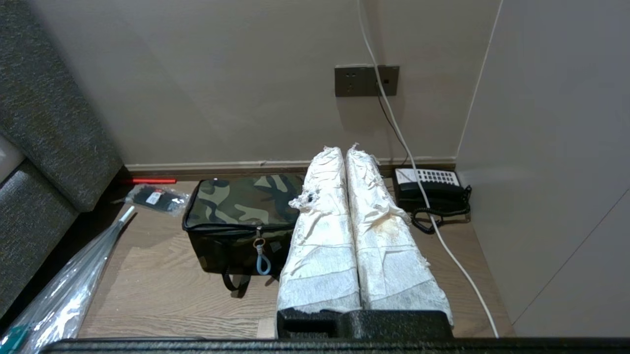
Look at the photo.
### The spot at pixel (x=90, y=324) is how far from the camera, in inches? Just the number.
31.4

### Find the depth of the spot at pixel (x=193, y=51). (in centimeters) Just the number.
84.4

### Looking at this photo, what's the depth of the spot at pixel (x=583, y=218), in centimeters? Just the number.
51.1

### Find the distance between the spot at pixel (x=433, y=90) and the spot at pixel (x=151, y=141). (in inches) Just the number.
35.7

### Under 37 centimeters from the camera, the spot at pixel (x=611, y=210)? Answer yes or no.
No

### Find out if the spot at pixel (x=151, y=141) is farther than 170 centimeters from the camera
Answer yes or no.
No

